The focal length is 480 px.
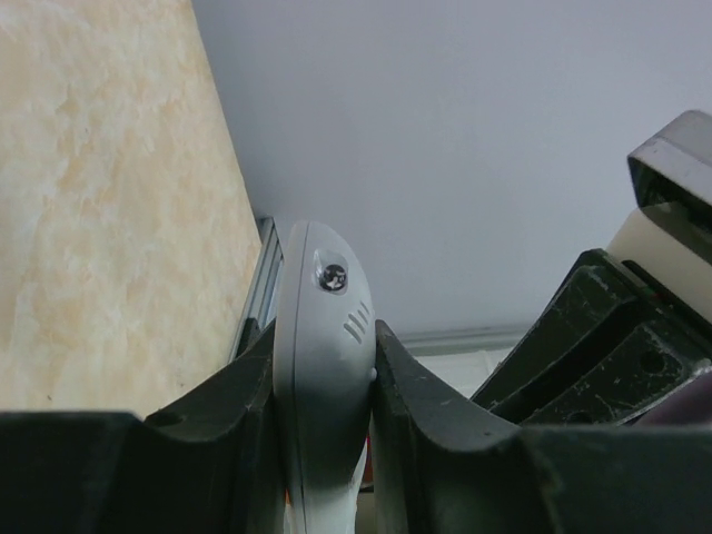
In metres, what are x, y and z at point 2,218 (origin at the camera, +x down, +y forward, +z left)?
(-0.024, 0.228, 0.176)

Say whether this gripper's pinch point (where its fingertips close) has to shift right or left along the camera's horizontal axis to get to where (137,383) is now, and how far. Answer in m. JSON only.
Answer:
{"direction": "left", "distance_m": 0.149}

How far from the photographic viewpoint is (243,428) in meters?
0.067

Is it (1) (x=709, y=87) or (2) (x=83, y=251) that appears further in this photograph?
(1) (x=709, y=87)

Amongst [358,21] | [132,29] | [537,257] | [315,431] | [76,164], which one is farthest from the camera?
[537,257]

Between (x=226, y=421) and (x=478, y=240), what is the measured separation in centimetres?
73.5

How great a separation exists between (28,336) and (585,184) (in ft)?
2.322

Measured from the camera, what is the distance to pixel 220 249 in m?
0.527

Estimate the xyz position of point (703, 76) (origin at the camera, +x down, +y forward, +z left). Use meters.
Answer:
(-0.239, 0.623, -0.435)

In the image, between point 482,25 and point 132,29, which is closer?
point 132,29

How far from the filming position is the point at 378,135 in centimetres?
66.8

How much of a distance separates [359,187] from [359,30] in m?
0.215

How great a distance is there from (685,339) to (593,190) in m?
0.615

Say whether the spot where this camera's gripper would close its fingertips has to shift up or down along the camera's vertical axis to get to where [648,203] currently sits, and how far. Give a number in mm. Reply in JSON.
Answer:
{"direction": "up", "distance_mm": 43}

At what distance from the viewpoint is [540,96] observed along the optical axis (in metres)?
0.636

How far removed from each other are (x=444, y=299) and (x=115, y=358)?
2.038 feet

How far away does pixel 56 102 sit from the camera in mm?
277

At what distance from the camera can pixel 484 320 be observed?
2.885ft

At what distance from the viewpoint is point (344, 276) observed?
0.103 meters

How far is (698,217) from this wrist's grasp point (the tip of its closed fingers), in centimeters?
12.4

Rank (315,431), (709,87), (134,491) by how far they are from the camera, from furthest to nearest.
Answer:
(709,87)
(315,431)
(134,491)

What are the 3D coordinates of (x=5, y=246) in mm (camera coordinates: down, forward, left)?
(-10, 228, 176)

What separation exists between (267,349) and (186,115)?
42.2 cm

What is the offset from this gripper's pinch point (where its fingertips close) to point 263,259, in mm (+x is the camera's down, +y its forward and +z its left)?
(-30, 543, 127)

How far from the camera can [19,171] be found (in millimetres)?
242

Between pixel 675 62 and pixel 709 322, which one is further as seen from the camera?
pixel 675 62

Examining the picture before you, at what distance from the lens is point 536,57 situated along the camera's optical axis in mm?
607
